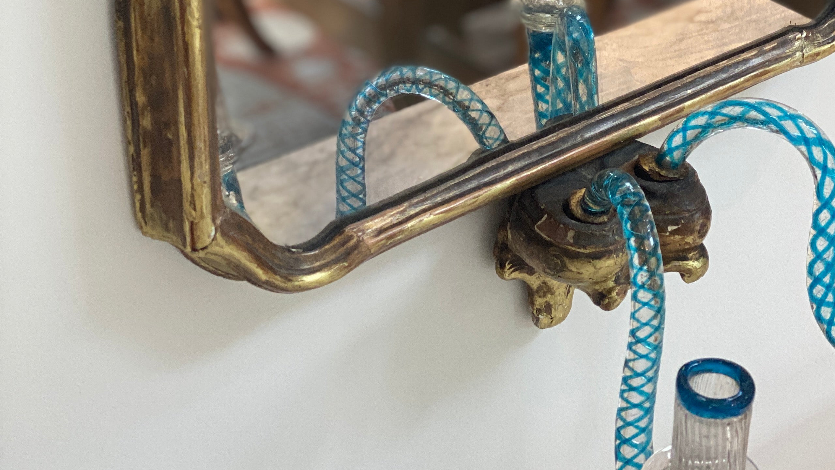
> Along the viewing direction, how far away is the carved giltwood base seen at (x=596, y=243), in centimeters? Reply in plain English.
Seen from the camera, the carved giltwood base seen at (x=596, y=243) lies at a depth of 88.4 cm.
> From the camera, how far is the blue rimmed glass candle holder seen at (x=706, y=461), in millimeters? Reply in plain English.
The range from the camera to the blue rimmed glass candle holder seen at (x=706, y=461) is 854 mm.
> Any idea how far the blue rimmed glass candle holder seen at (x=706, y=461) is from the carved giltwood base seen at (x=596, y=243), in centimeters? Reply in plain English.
Measured in 3D, the distance from the blue rimmed glass candle holder seen at (x=706, y=461) to the carved giltwood base seen at (x=596, y=243) is 9.7 cm.
